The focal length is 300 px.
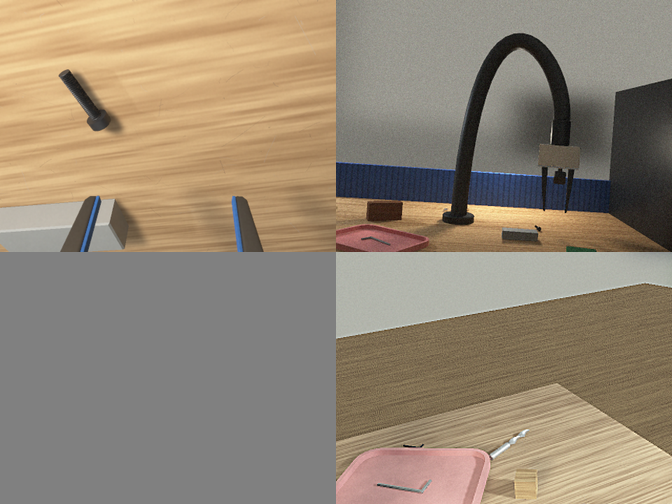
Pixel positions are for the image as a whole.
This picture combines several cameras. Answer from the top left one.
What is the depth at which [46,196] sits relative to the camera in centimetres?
22.0

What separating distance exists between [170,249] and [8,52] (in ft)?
0.661

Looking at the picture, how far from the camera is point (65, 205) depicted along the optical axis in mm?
220

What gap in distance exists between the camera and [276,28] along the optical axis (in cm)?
12.8

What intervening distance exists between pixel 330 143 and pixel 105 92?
13.2cm

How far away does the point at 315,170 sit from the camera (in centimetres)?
18.7

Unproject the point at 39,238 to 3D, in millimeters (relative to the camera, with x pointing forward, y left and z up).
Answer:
(217, 90, -79)

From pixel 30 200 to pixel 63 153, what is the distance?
63mm

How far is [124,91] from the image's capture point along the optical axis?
155mm

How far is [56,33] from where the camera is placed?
13.7 centimetres

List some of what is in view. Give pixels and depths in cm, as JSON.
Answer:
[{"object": "bolt", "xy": [94, 114], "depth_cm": 15.6}, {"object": "block", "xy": [55, 227], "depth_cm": 20.8}]

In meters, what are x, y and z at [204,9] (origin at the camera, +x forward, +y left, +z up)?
(0.125, -0.015, 0.049)

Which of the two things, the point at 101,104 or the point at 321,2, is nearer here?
the point at 321,2

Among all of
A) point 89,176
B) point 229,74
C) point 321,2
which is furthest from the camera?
point 89,176

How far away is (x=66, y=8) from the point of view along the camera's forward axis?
0.129 m

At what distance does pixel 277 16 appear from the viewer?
12.4cm

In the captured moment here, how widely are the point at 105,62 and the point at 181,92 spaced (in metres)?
0.040

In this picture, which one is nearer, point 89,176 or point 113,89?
point 113,89
